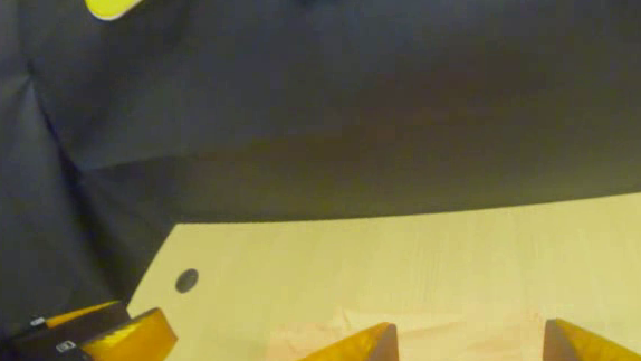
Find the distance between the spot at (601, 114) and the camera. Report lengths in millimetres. Roughly 293 mm.
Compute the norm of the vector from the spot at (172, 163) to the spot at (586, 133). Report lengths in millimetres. Roughly 639 mm.
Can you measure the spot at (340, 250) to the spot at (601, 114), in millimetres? Roughly 405 mm.
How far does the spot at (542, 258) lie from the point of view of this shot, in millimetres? Roughly 366 mm.
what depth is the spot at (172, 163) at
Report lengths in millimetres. Roughly 609 mm.
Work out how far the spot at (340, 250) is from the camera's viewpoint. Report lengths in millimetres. Roughly 517 mm.
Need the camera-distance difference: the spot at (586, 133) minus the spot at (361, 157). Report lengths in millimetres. Roughly -134 mm.
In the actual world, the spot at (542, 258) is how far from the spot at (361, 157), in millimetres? Roughly 272 mm.
